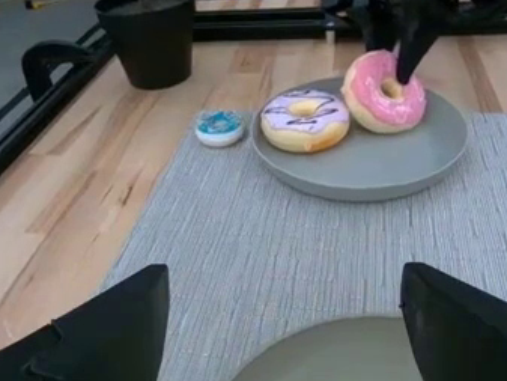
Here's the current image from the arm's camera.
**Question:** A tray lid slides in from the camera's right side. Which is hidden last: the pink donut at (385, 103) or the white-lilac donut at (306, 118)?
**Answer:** the white-lilac donut

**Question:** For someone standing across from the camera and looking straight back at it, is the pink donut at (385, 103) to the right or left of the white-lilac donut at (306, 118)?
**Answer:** left

